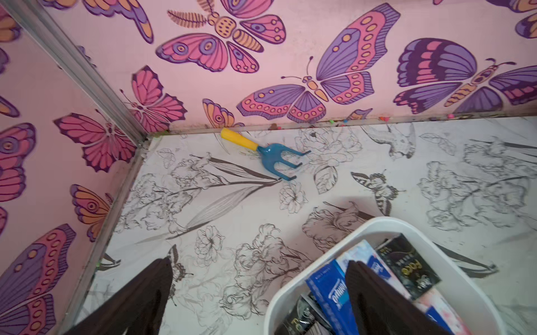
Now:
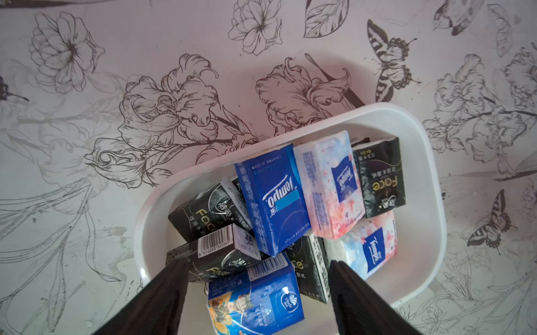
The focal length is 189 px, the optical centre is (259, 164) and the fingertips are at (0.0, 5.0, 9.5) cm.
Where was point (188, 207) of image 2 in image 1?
[286, 320]
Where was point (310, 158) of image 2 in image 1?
[347, 263]
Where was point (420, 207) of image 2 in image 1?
[454, 281]
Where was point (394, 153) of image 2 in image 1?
[405, 244]
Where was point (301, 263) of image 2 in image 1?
out of view
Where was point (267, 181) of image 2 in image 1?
[327, 285]
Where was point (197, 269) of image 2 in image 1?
out of view
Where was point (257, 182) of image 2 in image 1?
[322, 287]
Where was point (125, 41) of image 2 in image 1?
[233, 229]
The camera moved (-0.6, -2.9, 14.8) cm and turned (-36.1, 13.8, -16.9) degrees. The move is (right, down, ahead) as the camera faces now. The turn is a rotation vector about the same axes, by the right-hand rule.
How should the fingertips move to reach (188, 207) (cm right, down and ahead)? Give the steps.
Match in image 1: (286, 320)
Lens distortion: small, but non-square pixels can throw off triangulation
Depth by eye ≈ 15.8 cm
Right of the camera ≈ -5.9 cm
Down from the camera ≈ 3.4 cm
From the fingertips = (right, down, depth) - fingertips = (-5.9, 3.4, 15.8) - (0.0, 5.0, 9.5) = (-5.9, -1.6, 6.3) cm
Is that point where the fingertips would close? no
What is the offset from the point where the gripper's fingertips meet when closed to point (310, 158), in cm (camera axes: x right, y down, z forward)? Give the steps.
Match in image 1: (347, 263)
Lens distortion: small, but non-square pixels can throw off triangulation
Depth by eye ≈ 14.4 cm
Right of the camera = (x - centre x) * depth / focal length = (310 - 259) * 14.4 / 189 = 3.9 cm
Down from the camera = (y - centre y) * depth / focal length = (158 - 164) * 14.4 / 189 = -0.5 cm
From the fingertips = (right, down, depth) - fingertips = (3.9, -0.5, 14.4) - (0.0, 5.0, 9.5) = (3.9, -5.5, 4.9) cm
Is that point where the fingertips would close? no
